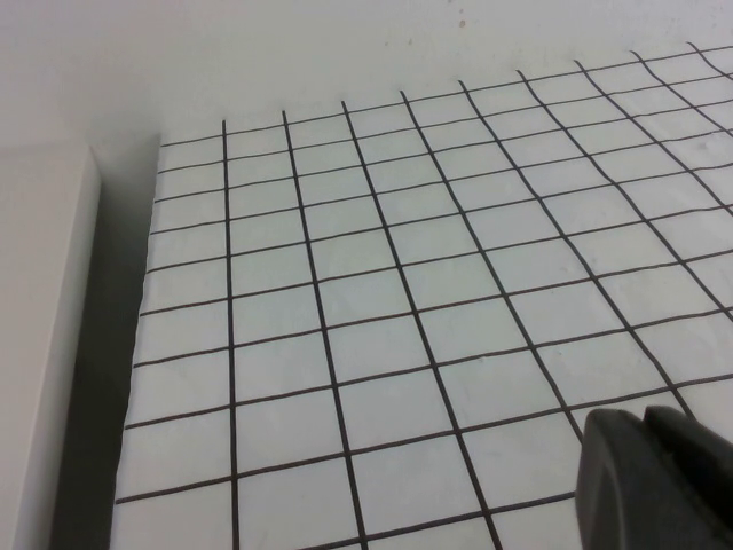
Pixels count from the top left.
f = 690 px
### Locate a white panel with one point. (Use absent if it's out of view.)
(40, 345)

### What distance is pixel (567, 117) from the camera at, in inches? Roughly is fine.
22

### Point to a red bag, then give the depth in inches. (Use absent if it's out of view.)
absent

